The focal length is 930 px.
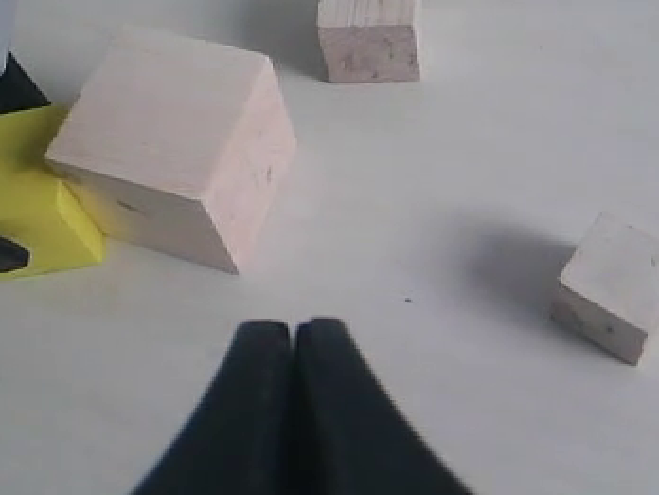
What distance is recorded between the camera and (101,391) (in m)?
0.446

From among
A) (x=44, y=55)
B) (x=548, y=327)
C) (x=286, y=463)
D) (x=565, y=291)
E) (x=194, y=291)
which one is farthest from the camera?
(x=44, y=55)

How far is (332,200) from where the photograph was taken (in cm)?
47.2

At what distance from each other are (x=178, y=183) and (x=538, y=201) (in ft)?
0.575

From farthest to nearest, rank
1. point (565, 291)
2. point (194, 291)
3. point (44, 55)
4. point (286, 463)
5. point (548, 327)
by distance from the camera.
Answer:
point (44, 55)
point (194, 291)
point (548, 327)
point (565, 291)
point (286, 463)

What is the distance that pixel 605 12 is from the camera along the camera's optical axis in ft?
1.632

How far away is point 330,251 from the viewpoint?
0.460 meters

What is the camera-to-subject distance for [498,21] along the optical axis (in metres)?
0.505

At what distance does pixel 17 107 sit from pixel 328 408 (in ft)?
1.367

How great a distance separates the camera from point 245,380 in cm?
10.0

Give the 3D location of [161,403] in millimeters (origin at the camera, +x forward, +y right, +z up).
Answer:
(440, -77, -71)

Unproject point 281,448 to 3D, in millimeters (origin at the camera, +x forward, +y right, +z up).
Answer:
(94, -5, -19)

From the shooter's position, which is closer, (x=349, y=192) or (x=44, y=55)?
(x=349, y=192)

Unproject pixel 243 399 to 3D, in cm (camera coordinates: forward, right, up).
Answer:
(9.6, -0.9, -1.5)

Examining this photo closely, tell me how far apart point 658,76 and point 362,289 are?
0.609 feet

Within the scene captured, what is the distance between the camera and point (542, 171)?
0.462 metres

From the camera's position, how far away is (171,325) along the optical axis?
17.93 inches

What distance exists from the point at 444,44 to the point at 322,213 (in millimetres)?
119

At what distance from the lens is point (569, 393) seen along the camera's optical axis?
0.415 m

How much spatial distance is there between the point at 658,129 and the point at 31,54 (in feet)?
1.159

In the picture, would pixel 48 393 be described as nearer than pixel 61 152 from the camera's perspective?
No

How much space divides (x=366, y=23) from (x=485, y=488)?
21.9 centimetres

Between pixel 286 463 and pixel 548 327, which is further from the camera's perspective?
pixel 548 327
